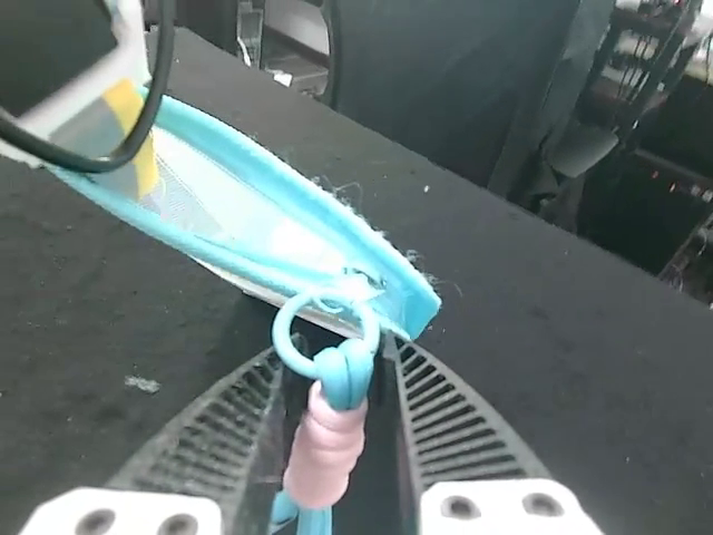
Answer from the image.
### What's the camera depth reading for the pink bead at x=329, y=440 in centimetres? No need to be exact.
The depth is 13 cm.

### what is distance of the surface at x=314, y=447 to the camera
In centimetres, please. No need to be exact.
It's roughly 13 cm from the lens.

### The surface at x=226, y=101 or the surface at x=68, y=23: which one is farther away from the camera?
The surface at x=226, y=101, by depth.

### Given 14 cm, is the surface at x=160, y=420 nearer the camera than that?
no

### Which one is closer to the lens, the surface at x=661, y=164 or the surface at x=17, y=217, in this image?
The closer one is the surface at x=17, y=217.

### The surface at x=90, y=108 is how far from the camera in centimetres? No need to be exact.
It's about 13 cm away.

